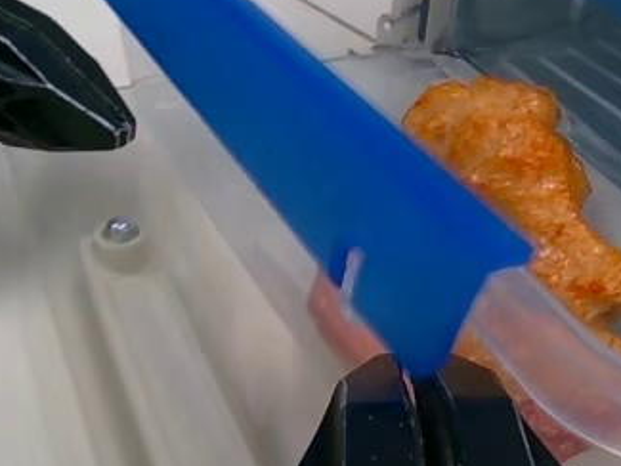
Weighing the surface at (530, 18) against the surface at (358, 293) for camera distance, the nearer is the surface at (358, 293).
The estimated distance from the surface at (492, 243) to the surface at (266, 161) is four centimetres.
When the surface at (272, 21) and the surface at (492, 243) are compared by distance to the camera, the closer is the surface at (492, 243).
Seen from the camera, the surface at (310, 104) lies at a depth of ten centimetres.
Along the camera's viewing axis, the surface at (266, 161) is eleven centimetres out.
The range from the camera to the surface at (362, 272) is ten centimetres.
